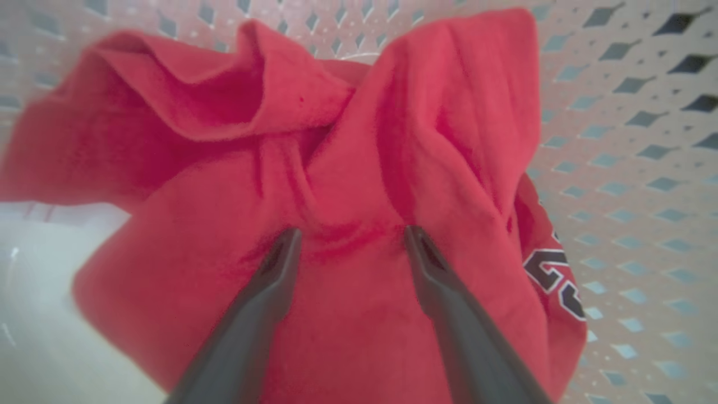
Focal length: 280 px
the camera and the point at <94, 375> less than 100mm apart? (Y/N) N
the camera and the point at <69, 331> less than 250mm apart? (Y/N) Y
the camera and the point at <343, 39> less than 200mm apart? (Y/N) Y
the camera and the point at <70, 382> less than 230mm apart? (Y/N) Y
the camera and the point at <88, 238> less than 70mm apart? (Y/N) N
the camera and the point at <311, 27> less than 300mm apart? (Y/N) Y
